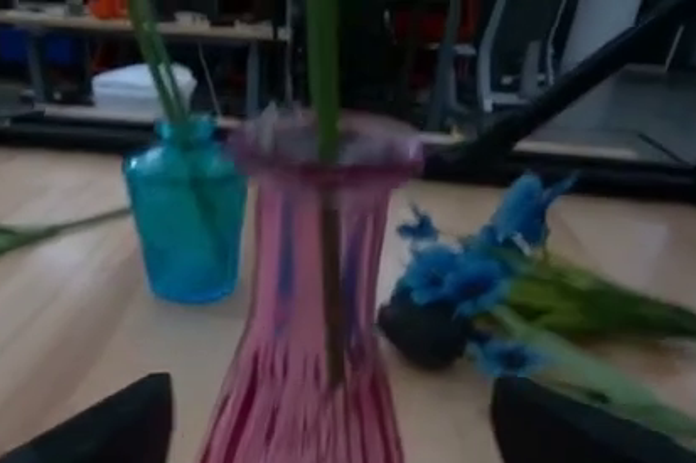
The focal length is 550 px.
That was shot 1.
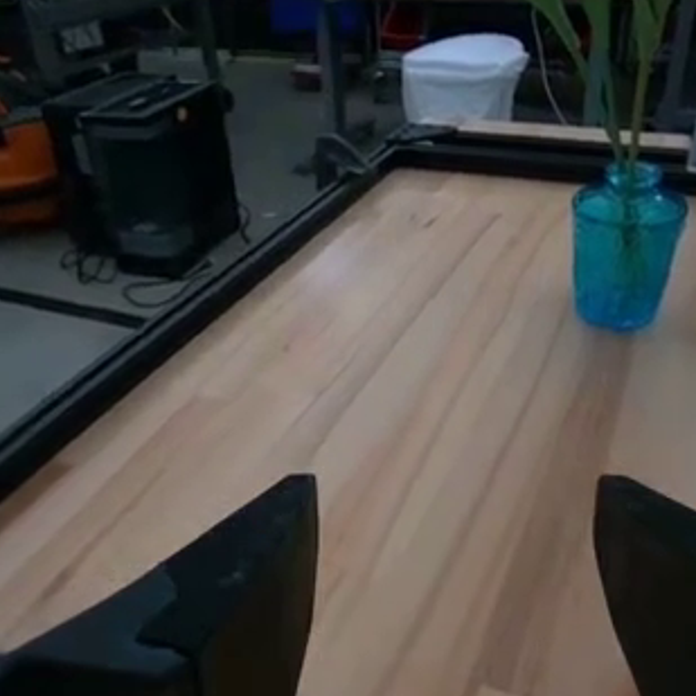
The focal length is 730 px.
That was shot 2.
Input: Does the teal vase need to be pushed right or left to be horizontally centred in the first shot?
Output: right
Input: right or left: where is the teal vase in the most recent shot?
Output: right
